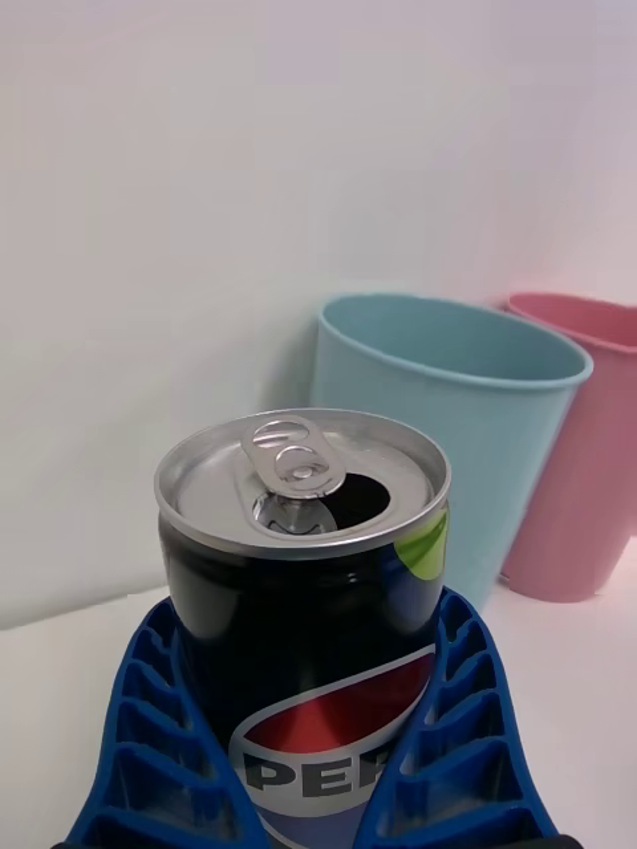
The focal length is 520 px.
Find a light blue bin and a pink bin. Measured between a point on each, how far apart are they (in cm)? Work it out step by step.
Light blue bin: pixel (496, 399), depth ~ 25.4 cm
Pink bin: pixel (584, 508), depth ~ 38.7 cm
Difference in the image plane ~ 13.4 cm
Depth difference = 38.7 - 25.4 = 13.3 cm
Distance = sqrt(difference in the image plane**2 + depth difference**2) = sqrt(13.4**2 + 13.3**2) = 18.9 cm
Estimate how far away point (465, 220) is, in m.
0.389
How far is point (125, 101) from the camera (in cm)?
25.6
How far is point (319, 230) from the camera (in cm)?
33.6
